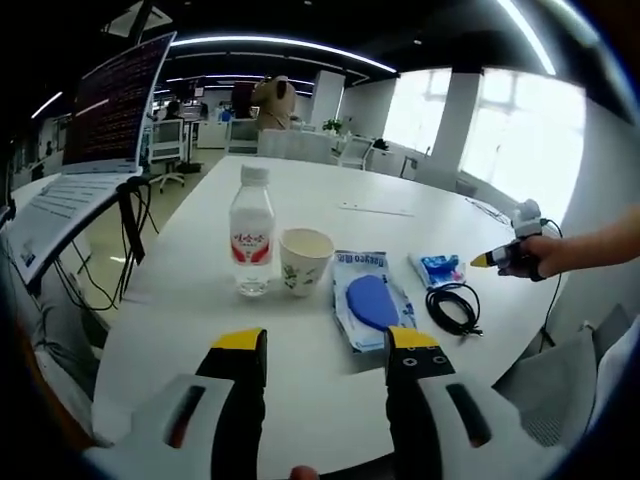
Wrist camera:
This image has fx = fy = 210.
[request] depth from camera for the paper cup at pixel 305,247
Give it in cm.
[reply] The paper cup at pixel 305,247 sits about 29.7 cm away.
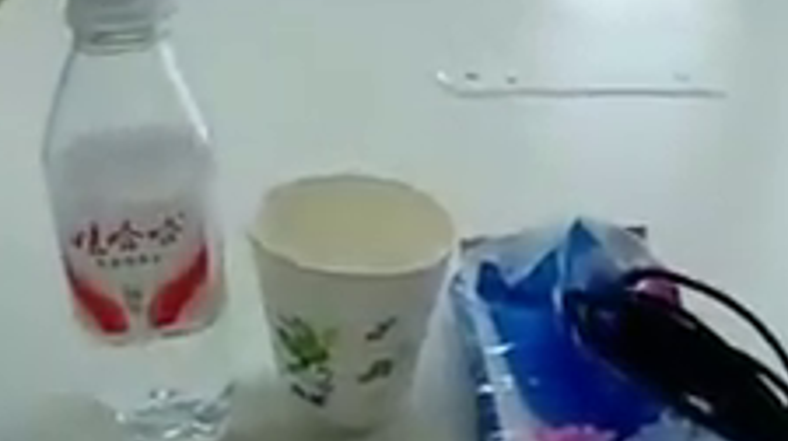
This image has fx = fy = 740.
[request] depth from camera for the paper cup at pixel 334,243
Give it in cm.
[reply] The paper cup at pixel 334,243 sits about 27.2 cm away.
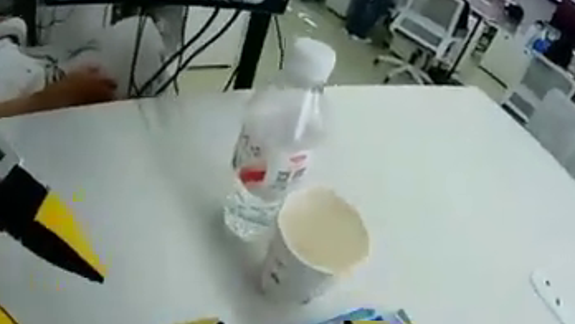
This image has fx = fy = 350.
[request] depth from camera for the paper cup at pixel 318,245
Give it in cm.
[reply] The paper cup at pixel 318,245 sits about 22.5 cm away.
